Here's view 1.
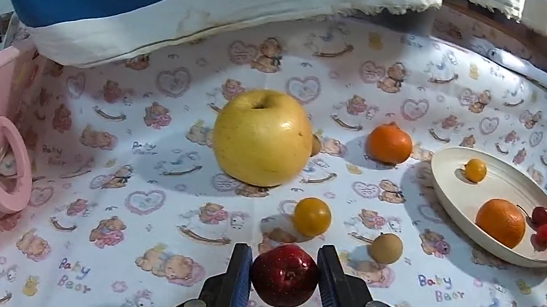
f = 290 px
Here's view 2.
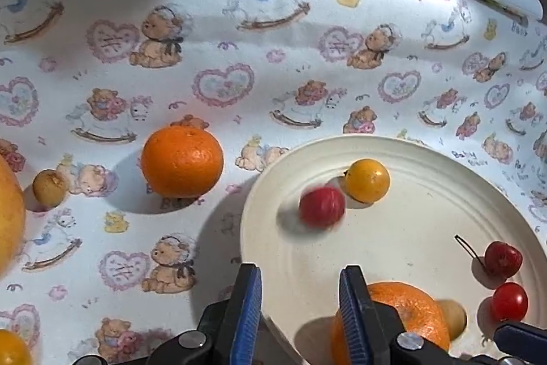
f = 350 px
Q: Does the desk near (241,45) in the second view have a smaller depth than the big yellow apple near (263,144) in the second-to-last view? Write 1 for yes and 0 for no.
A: 1
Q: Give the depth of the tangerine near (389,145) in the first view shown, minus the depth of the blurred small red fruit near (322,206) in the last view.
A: 9.4 cm
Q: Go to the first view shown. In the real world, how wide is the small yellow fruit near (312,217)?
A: Around 2.9 cm
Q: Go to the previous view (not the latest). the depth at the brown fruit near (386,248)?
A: Around 18.7 cm
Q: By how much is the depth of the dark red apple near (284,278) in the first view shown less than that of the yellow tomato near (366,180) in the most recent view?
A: 10.4 cm
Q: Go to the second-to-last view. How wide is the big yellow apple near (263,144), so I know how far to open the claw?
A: Around 8.3 cm
